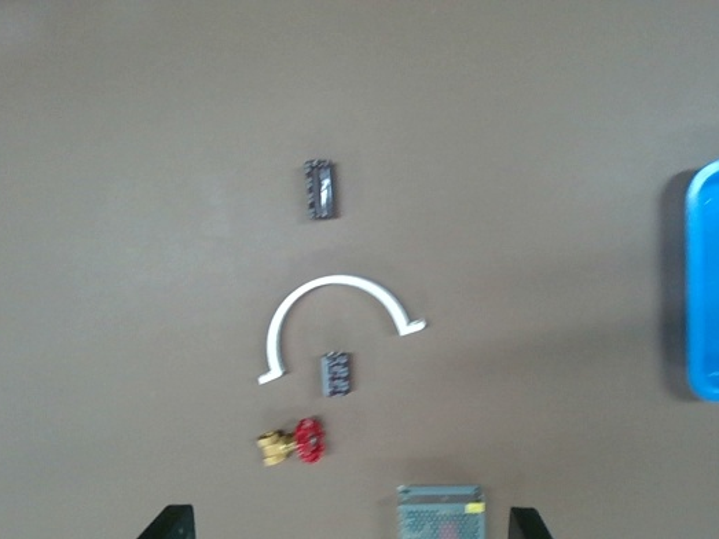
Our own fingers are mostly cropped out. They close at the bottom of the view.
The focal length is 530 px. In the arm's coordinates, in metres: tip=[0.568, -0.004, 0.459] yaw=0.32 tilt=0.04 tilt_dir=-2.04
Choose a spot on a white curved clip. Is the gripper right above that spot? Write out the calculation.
White curved clip: at (395, 308)
Spot straight below the gripper: (388, 342)
Gap right in the picture ≈ 0.009 m
Gap up in the picture ≈ 0.041 m
Picture right, in the arm's axes = (cos(yaw), sin(yaw)) = (cos(0.32), sin(0.32)) = (0.949, 0.315)
Picture up, in the arm's axes = (-sin(yaw), cos(yaw)) = (-0.315, 0.949)
Move = gap right × picture right + gap up × picture up = 0.009 × (0.949, 0.315) + 0.041 × (-0.315, 0.949) = (-0.004, 0.042) m
New position = tip + move = (0.568, -0.004) + (-0.004, 0.042) = (0.564, 0.038) m
Length of the move = √((-0.004)² + 0.042²) = 0.042 m
Lined up (within 0.02 m)? 0.042 ≥ 0.02, so no
